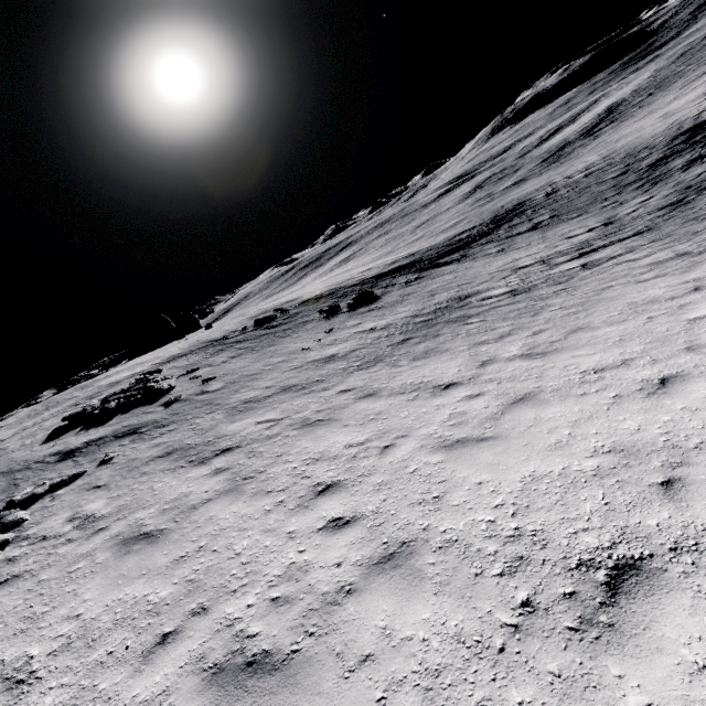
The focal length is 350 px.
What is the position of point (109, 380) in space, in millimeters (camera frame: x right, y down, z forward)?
(-19089, 2121, 27703)

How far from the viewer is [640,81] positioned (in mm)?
56719

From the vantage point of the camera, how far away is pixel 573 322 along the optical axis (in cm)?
1030

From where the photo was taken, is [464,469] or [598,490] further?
[464,469]

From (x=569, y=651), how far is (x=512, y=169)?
69.5m

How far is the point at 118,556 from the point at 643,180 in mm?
33179

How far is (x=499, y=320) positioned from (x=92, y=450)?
15.2 m

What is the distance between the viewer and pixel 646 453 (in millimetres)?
4422

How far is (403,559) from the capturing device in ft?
13.4

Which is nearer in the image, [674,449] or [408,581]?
[408,581]

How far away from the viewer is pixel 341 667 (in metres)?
3.16

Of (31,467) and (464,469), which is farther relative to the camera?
(31,467)

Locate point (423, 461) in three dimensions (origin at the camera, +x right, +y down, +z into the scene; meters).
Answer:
(1.19, 1.84, 5.97)

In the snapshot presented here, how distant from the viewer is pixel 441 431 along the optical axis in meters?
6.77

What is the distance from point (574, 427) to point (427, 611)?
367 cm

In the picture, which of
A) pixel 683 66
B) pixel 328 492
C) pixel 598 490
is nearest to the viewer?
pixel 598 490

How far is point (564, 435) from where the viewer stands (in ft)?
17.6

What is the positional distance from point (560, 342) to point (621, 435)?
4807 mm

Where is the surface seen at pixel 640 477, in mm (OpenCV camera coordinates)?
(3342, 1443, 4105)

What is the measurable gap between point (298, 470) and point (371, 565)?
124 inches

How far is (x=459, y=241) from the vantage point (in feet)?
108

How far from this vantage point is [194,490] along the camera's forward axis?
7543 mm

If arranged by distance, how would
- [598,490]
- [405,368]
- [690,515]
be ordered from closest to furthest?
[690,515] → [598,490] → [405,368]
